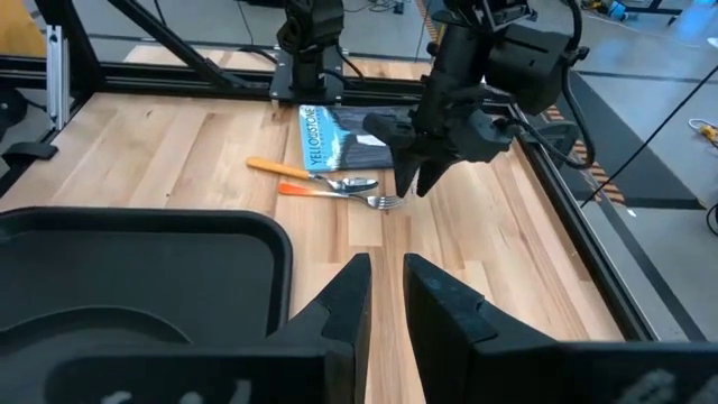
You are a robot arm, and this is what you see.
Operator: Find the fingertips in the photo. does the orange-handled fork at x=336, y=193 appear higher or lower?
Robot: In the photo, the orange-handled fork at x=336, y=193 appears higher than the fingertips.
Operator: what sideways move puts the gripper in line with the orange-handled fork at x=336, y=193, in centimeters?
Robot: Best guess: 3.8 centimeters to the left.
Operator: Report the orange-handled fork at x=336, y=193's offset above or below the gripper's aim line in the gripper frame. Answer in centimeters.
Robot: Shift 10.7 centimeters down.
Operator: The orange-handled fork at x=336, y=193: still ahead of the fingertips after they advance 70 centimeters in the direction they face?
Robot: No
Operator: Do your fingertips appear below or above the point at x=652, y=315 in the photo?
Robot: The fingertips appear above the point at x=652, y=315 in the photo.
